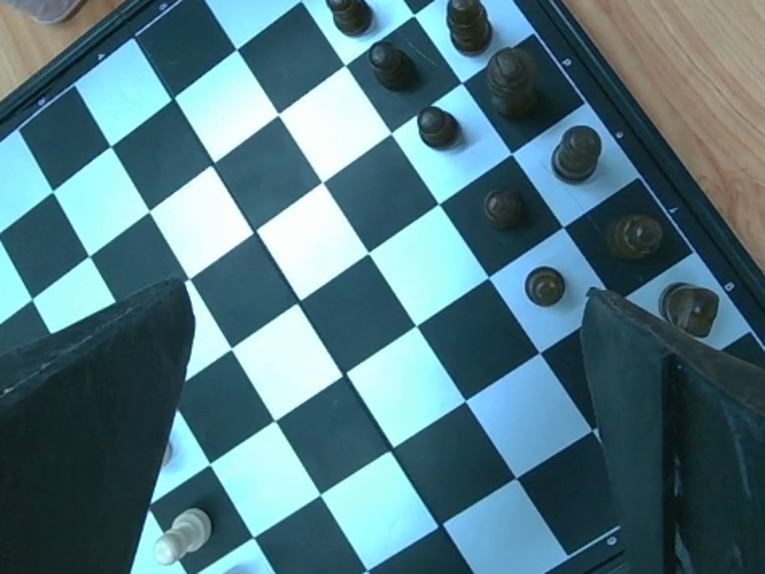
**Question:** how far are the fingertips from the board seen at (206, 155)? No need to be exact. Tell me briefly.
**Answer:** Around 179 millimeters to the board.

**Question:** After a 90 millimeters push forward along its pointing axis, is the end effector still shy of the dark pawn seen at (350, 10)?
**Answer:** yes

**Question:** Looking at the image, how far left or right of the fingertips is the dark pawn seen at (350, 10)? No need to be exact. Tell me briefly.
**Answer:** About 20 millimeters to the left, I think.

